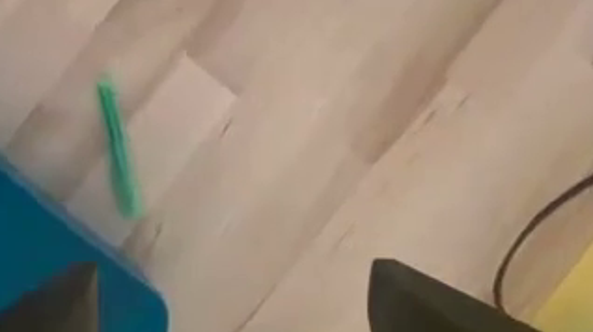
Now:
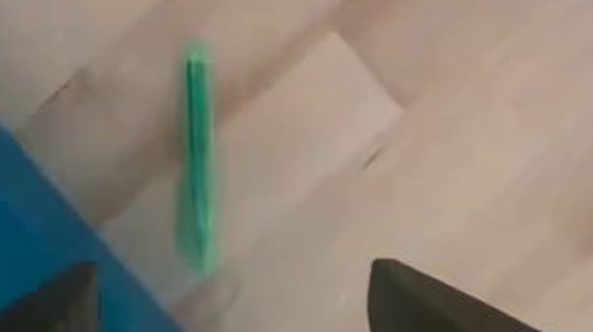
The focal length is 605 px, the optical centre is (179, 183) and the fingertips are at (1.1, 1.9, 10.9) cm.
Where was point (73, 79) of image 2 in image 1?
[34, 111]
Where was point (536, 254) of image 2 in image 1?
[341, 166]
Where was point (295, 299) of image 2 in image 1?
[198, 225]
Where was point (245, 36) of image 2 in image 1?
[132, 69]
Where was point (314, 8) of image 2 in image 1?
[170, 46]
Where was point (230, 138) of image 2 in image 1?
[134, 132]
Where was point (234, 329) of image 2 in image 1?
[164, 251]
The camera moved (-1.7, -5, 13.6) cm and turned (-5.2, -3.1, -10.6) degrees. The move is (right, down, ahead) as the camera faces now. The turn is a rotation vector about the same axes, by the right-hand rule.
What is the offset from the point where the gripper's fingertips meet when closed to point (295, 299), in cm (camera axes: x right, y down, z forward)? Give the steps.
Match in image 1: (198, 225)
Lens distortion: small
Corrected for the turn = (198, 225) rotated by (5.2, 3.1, 10.6) degrees = (228, 176)
Parallax in y = 176 - 299 = -123 px
Pixels from centre = 176 - 183 = -7 px
Depth = (focal length × move down - pixels from centre × move ahead) / parallax = (605 × (-5) - (-7) × 13.6) / (-123) = (-3025 - (-95.2)) / (-123) = -2929.8 / (-123) = 23.8 cm
Right of the camera = (x - centre x) × depth / focal length = (295 - 179) × 23.8 / 605 = 4.6 cm
Down from the camera = (y - centre y) × depth / focal length = (299 - 183) × 23.8 / 605 = 4.6 cm
From the fingertips = (right, down, depth) - fingertips = (4.6, 4.6, 23.8) - (1.1, 1.9, 10.9) = (3.5, 2.7, 12.9) cm
If I closed now, would that point be between the fingertips? no
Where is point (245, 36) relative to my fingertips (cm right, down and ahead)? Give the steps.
Match in image 1: (132, 69)
Lens distortion: small
Corrected for the turn = (132, 69) rotated by (5.2, 3.1, 10.6) degrees = (191, 8)
Parallax in x = 191 - 245 = -54 px
Pixels from centre = 191 - 179 = 12 px
Depth = (focal length × move right - pixels from centre × move ahead) / parallax = (605 × (-1.7) - 12 × 13.6) / (-54) = (-1028.5 - 163.2) / (-54) = -1191.7 / (-54) = 22.1 cm
Right of the camera = (x - centre x) × depth / focal length = (245 - 179) × 22.1 / 605 = 2.4 cm
Down from the camera = (y - centre y) × depth / focal length = (36 - 183) × 22.1 / 605 = -5.4 cm
From the fingertips = (right, down, depth) - fingertips = (2.4, -5.4, 22.1) - (1.1, 1.9, 10.9) = (1.3, -7.3, 11.2) cm
If I closed now, would that point be between the fingertips? no
